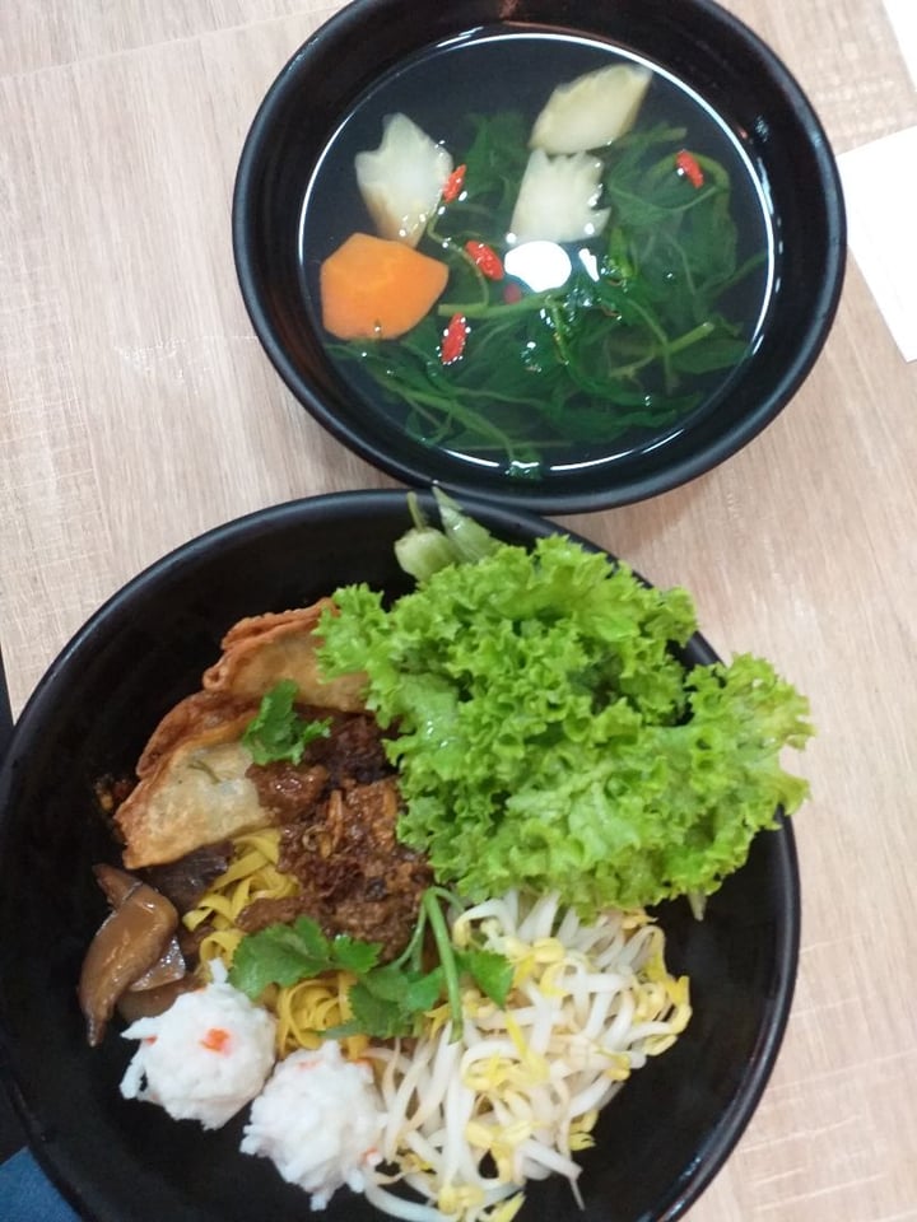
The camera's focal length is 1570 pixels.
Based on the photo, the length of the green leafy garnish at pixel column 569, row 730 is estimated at 13.0cm.
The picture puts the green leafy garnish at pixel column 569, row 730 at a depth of 39.3cm.
